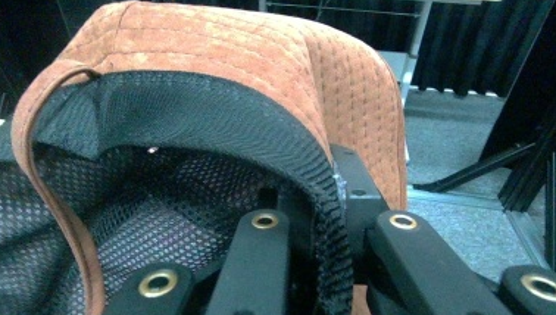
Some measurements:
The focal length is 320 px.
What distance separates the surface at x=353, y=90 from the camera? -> I'd say 13.4 cm.
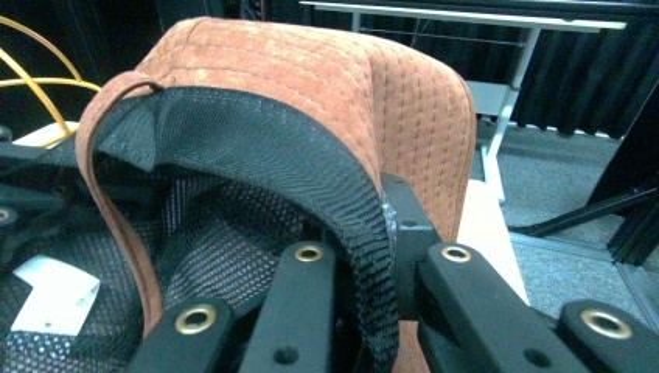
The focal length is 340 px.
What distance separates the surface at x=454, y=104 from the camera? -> I'd say 15.4 cm.
